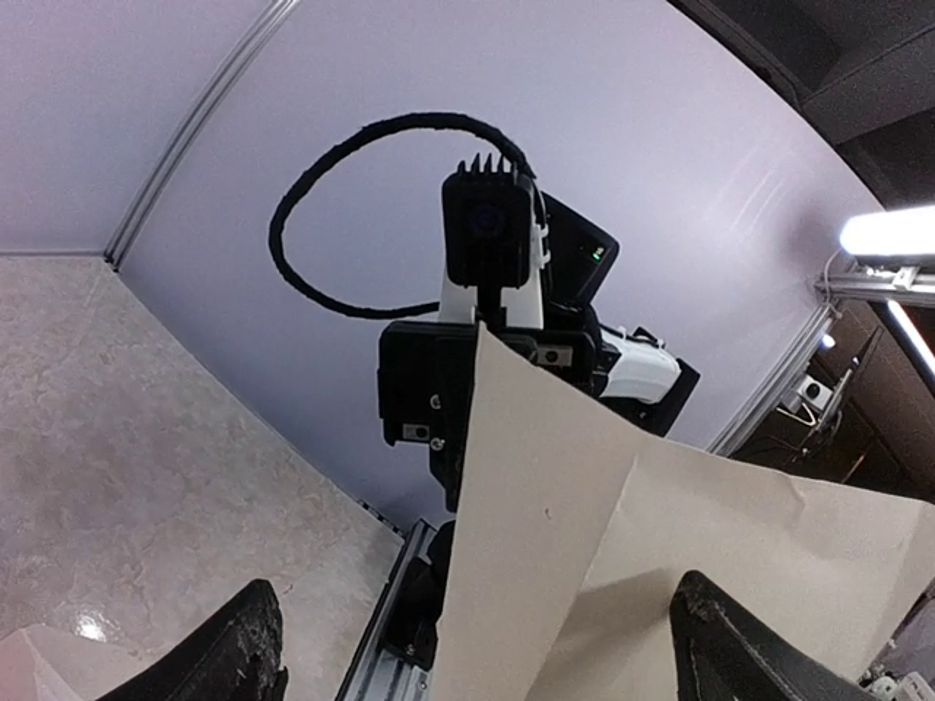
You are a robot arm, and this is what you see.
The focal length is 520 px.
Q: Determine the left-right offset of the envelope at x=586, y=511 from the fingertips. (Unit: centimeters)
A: 2.1 centimetres right
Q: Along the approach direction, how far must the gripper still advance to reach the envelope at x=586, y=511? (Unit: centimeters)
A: 0.9 centimetres
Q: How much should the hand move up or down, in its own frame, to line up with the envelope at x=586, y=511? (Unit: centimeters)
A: 1.8 centimetres up
